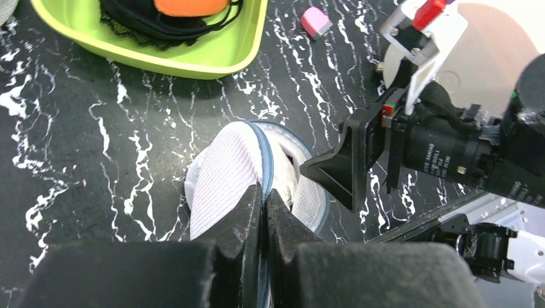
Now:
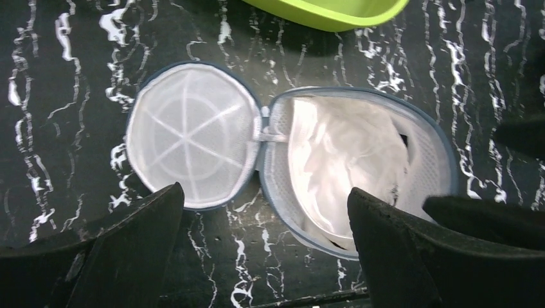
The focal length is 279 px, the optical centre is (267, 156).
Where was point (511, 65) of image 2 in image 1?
[355, 83]
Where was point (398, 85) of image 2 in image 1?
[276, 110]
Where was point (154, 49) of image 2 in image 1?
[57, 116]
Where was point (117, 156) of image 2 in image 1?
[32, 218]
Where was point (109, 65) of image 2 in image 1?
[13, 136]
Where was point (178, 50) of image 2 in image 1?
[80, 113]
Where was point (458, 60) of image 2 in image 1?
[316, 85]
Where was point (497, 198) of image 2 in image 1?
[372, 182]
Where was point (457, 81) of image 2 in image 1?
[320, 100]
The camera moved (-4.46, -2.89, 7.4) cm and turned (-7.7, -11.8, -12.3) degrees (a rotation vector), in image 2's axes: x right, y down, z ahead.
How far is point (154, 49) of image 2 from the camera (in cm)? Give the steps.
Match in image 1: (57, 116)
Lens distortion: small
Without the rotation = (57, 116) rotated by (7.7, 11.8, 12.3) degrees = (145, 49)
Shift in x = 145 - 154 = -9 px, too small to triangulate
Depth by eye ≈ 32.0 cm
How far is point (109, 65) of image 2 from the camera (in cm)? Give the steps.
Match in image 1: (13, 136)
Lens distortion: small
Without the rotation = (13, 136) rotated by (7.7, 11.8, 12.3) degrees = (109, 61)
Shift in y = 61 - 65 = -4 px, too small to triangulate
Depth by eye ≈ 31.3 cm
